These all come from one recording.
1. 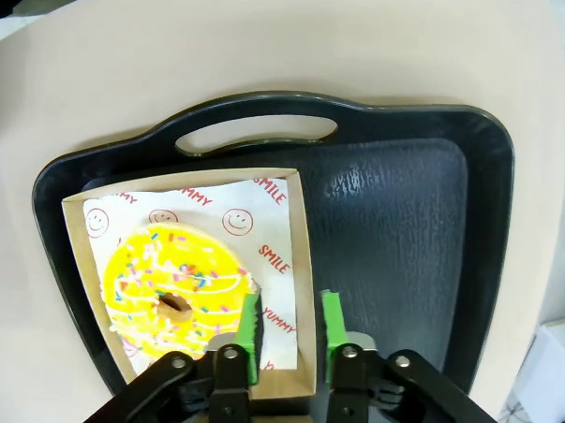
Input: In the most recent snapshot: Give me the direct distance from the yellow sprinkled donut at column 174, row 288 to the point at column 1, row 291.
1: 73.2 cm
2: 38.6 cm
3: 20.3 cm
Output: 3: 20.3 cm
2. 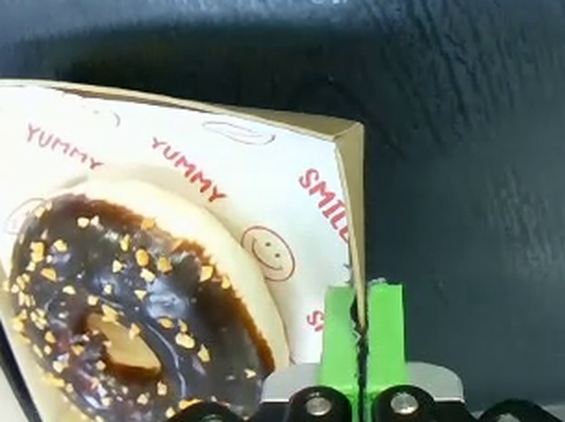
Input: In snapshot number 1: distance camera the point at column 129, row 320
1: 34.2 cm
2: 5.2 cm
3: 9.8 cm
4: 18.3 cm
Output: 4: 18.3 cm
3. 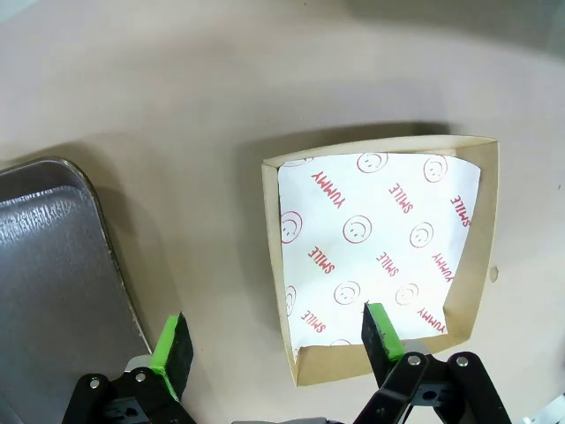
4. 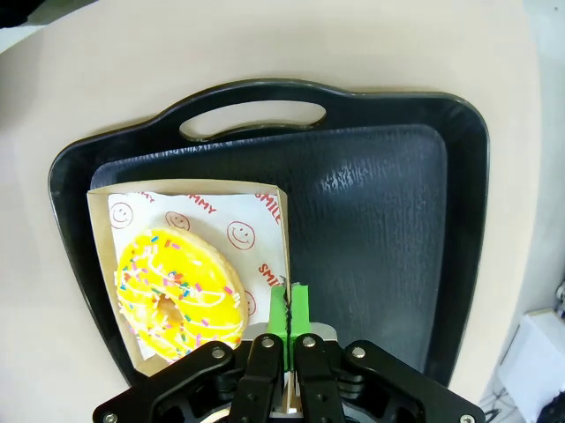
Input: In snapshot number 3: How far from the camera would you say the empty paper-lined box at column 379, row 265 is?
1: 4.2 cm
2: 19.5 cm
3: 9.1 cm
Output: 2: 19.5 cm
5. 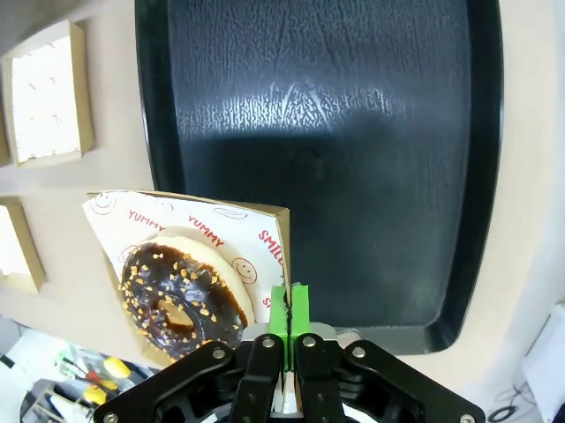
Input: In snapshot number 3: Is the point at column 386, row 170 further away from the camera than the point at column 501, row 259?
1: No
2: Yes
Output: 1: No
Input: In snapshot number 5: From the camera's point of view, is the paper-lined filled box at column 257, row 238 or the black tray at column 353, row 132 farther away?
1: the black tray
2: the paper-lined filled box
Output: 1: the black tray
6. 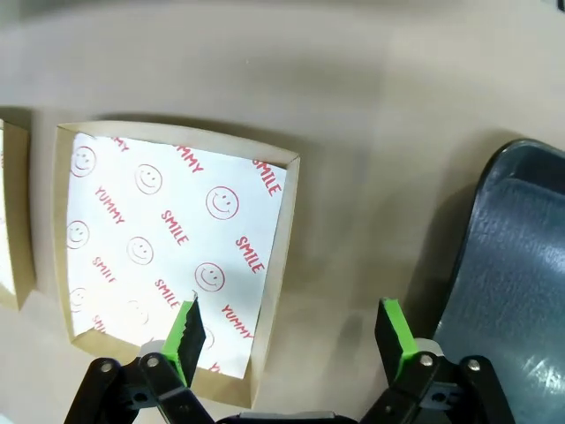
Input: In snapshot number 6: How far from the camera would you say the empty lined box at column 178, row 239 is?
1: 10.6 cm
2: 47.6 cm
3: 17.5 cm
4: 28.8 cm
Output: 3: 17.5 cm
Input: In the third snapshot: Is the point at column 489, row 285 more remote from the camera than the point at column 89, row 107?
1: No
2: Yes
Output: 2: Yes
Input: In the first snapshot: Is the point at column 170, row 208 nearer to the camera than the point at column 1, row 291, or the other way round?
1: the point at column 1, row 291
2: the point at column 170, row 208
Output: 2: the point at column 170, row 208
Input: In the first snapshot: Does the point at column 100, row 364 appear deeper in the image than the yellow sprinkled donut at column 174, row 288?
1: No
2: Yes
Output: 2: Yes
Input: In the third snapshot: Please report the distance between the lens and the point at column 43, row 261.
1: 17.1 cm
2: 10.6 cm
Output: 1: 17.1 cm
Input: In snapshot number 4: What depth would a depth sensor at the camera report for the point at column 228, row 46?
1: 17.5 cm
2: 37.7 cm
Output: 1: 17.5 cm
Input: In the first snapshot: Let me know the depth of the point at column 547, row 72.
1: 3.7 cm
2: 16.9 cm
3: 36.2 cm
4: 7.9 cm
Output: 2: 16.9 cm
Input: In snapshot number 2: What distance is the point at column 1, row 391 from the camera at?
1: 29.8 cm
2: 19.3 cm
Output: 1: 29.8 cm
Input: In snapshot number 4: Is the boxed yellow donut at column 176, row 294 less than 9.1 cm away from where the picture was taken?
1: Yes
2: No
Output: 2: No
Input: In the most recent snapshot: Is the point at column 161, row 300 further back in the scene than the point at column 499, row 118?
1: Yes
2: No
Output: 1: Yes
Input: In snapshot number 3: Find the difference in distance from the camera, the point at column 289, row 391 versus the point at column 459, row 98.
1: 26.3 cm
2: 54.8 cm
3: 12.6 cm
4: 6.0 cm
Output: 4: 6.0 cm
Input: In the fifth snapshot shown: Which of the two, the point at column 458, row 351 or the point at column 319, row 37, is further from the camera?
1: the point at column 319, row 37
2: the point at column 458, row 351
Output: 2: the point at column 458, row 351
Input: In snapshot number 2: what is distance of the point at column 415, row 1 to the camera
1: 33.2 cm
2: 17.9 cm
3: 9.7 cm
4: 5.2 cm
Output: 2: 17.9 cm
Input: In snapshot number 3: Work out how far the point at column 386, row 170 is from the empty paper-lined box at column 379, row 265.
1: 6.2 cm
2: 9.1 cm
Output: 1: 6.2 cm
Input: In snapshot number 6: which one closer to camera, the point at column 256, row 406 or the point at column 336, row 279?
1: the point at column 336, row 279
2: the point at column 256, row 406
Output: 1: the point at column 336, row 279
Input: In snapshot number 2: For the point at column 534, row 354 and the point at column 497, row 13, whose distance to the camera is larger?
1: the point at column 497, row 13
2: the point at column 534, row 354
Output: 2: the point at column 534, row 354
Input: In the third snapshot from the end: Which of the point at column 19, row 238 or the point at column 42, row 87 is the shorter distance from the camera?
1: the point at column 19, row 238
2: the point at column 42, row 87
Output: 2: the point at column 42, row 87
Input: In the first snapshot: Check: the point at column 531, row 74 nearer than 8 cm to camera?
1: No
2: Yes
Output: 1: No
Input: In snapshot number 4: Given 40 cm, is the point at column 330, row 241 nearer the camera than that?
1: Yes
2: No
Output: 1: Yes
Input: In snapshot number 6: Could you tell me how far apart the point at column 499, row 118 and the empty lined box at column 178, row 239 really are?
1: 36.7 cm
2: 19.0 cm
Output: 2: 19.0 cm
